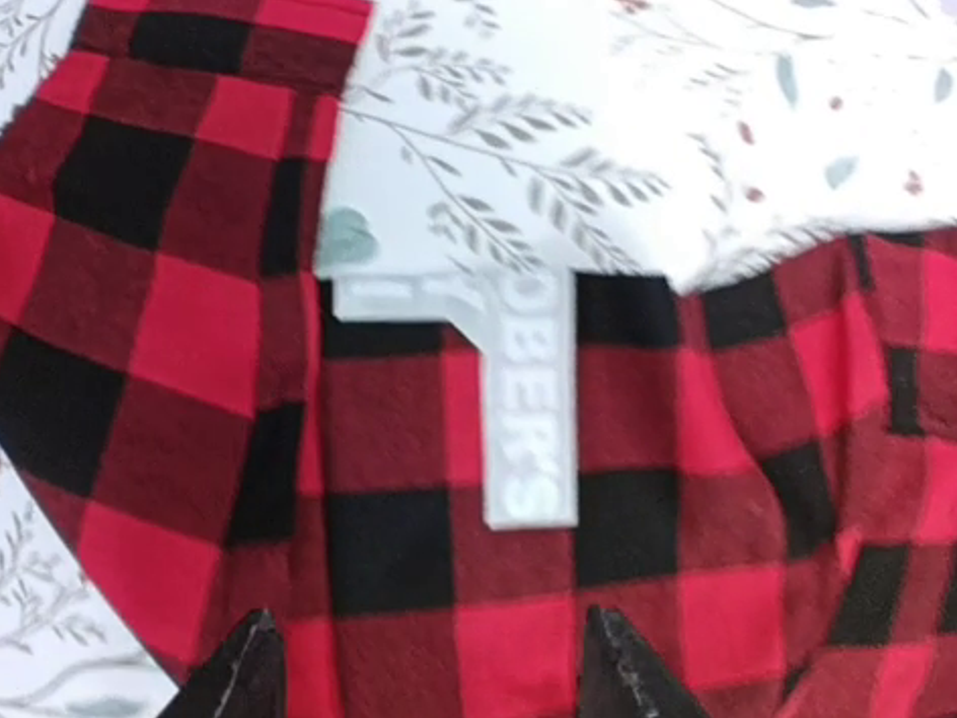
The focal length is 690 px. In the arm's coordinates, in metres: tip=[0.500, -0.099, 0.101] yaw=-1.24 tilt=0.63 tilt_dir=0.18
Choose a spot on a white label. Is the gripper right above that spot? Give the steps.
White label: at (516, 315)
Going straight down, the gripper lands at: (396, 532)
Offset right in the picture: about 0.037 m
Offset up in the picture: about 0.064 m
Picture right, in the arm's axes = (cos(yaw), sin(yaw)) = (cos(-1.24), sin(-1.24)) = (0.325, -0.946)
Picture up, in the arm's axes = (-sin(yaw), cos(yaw)) = (0.946, 0.325)
Move = offset right * picture right + offset up * picture up = 0.037 * (0.325, -0.946) + 0.064 * (0.946, 0.325) = (0.073, -0.014) m
Goal = tip + move = (0.500, -0.099) + (0.073, -0.014) = (0.573, -0.113) m
Distance to move = sqrt(0.073^2 + (-0.014)^2) = 0.074 m
Lined up (within 0.02 m)? 0.074 >= 0.02, so no
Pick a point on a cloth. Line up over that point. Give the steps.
Cloth: at (832, 493)
Going straight down, the gripper lands at: (396, 532)
Offset right in the picture: about 0.151 m
Offset up in the picture: about 0.001 m
Picture right, in the arm's axes = (cos(yaw), sin(yaw)) = (cos(-1.24), sin(-1.24)) = (0.325, -0.946)
Picture up, in the arm's axes = (-sin(yaw), cos(yaw)) = (0.946, 0.325)
Move = offset right * picture right + offset up * picture up = 0.151 * (0.325, -0.946) + 0.001 * (0.946, 0.325) = (0.050, -0.143) m
Goal = tip + move = (0.500, -0.099) + (0.050, -0.143) = (0.550, -0.242) m
Distance to move = sqrt(0.050^2 + (-0.143)^2) = 0.151 m
Lined up already (within 0.02 m)? 0.151 >= 0.02, so no
